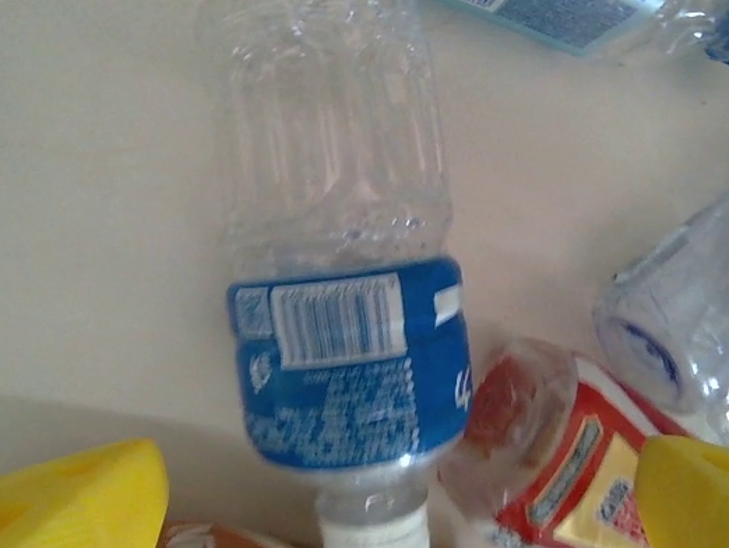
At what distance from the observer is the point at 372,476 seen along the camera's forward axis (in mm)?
129

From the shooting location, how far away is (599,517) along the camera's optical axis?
0.141 metres

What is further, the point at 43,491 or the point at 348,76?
the point at 348,76

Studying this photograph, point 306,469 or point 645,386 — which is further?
point 645,386

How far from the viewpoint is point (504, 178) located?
193 millimetres

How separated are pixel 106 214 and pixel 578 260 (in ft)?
0.529

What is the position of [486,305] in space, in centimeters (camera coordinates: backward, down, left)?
(-19.4, 1.1, -4.3)

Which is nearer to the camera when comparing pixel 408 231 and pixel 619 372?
pixel 408 231

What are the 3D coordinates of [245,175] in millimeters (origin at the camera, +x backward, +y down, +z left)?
(-128, -23, 28)

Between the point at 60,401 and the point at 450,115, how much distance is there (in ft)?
0.508

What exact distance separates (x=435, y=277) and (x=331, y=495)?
0.228 ft

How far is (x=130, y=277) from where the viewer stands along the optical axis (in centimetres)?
17.3

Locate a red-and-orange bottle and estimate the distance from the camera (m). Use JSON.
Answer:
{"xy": [573, 459], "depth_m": 0.139}

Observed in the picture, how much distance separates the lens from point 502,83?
0.627 ft

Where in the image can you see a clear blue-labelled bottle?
(348,375)

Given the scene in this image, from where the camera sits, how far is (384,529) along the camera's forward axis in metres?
0.145

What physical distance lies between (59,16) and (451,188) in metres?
0.133

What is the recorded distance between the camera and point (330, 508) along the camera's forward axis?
0.502 feet

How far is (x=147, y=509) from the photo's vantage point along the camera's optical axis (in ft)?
0.299
